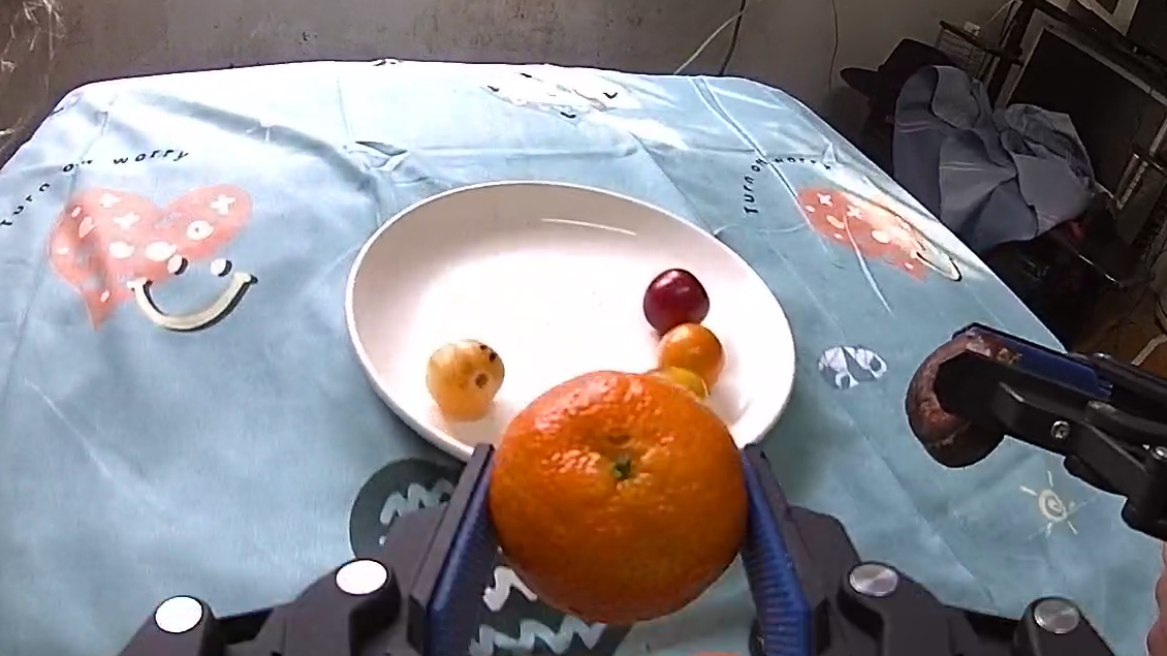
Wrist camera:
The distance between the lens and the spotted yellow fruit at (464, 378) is 29.0 centimetres.
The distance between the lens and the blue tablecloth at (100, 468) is 21.7 centimetres.
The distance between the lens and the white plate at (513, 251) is 41.8 centimetres.
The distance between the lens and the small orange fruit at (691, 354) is 33.6 centimetres.
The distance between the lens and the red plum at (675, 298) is 37.3 centimetres.
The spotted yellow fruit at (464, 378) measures 3.7 centimetres across.
